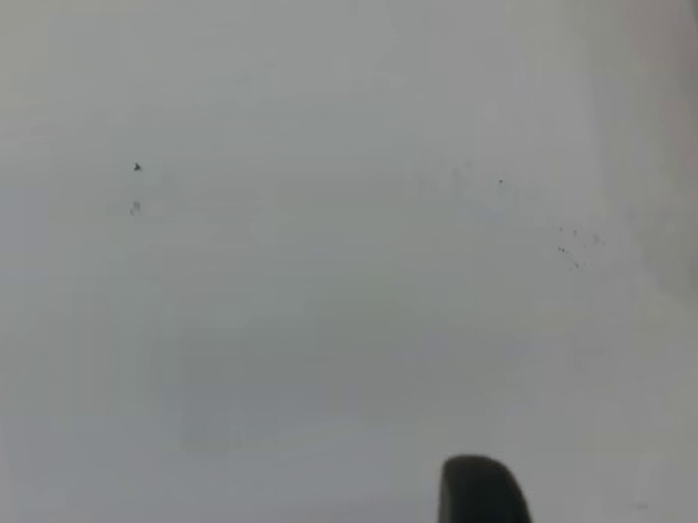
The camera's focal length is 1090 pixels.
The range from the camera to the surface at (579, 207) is 18.5 inches.
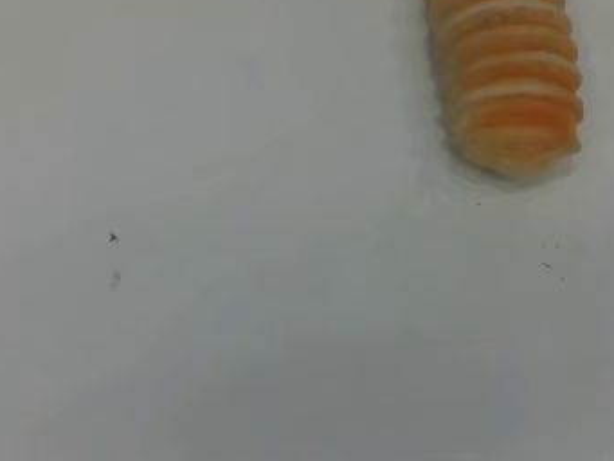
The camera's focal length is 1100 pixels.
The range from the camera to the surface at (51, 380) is 17.2 inches.
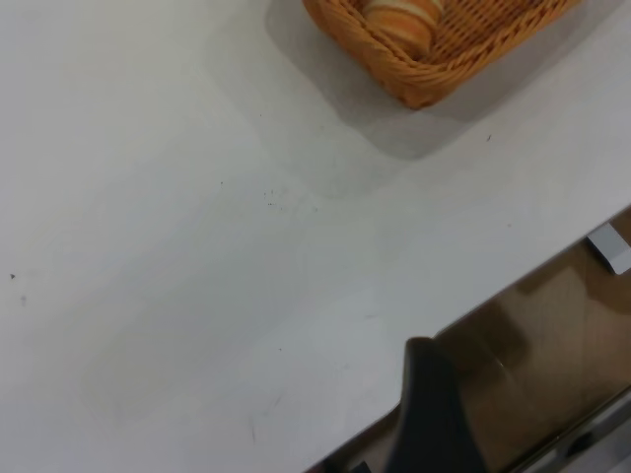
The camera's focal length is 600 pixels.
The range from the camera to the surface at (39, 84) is 18.7 inches.
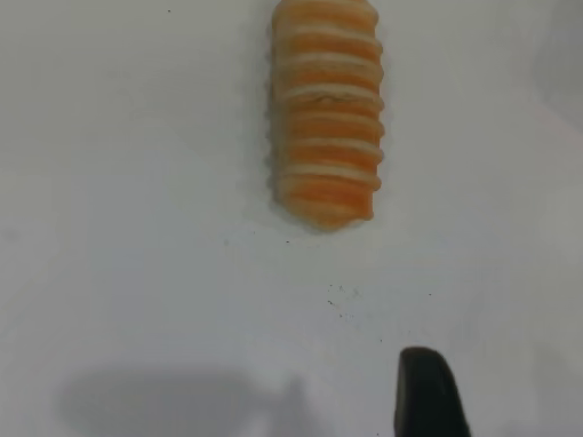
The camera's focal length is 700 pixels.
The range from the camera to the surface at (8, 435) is 12.6 inches.
